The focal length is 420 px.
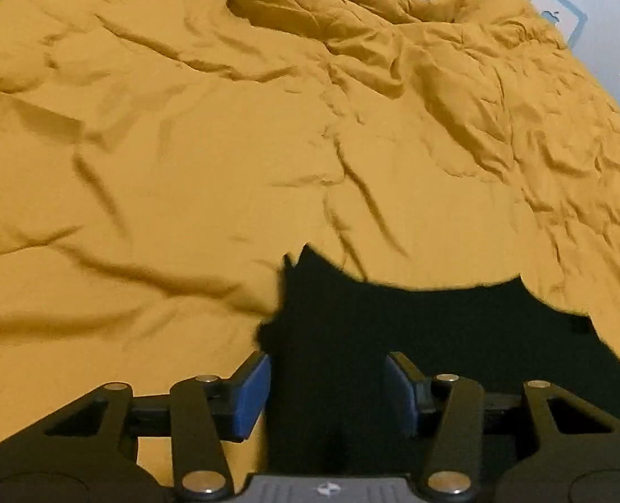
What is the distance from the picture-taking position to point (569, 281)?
482mm

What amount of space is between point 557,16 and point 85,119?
2070mm

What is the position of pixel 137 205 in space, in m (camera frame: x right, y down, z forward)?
(-0.123, -0.033, 0.280)

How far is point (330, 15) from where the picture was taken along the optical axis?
0.640 m

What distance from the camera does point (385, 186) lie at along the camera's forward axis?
43.1 centimetres

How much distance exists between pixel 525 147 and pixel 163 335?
0.641 m

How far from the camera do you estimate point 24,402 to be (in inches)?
6.49

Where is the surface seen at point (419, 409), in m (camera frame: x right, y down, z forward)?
(0.027, 0.039, 0.096)

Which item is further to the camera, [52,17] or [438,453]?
[52,17]

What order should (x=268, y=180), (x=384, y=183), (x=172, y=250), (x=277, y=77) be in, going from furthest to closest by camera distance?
(x=277, y=77)
(x=384, y=183)
(x=268, y=180)
(x=172, y=250)

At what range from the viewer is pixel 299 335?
0.834 feet

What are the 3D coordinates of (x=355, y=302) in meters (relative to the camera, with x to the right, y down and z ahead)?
(0.032, 0.035, 0.289)

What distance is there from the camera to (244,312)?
26.8cm

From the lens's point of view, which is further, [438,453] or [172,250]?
[172,250]

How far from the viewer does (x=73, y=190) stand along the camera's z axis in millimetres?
270

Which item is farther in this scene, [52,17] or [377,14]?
[377,14]

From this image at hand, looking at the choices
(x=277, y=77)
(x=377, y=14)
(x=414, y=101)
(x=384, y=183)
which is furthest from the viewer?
(x=377, y=14)

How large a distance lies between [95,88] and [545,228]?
23.77 inches

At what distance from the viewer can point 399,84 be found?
643 millimetres

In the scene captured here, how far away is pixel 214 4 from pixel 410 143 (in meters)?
0.410

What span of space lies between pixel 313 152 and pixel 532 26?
3.242 feet

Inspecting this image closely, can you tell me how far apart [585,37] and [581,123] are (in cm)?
143.6

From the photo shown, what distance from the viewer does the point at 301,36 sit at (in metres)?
0.652
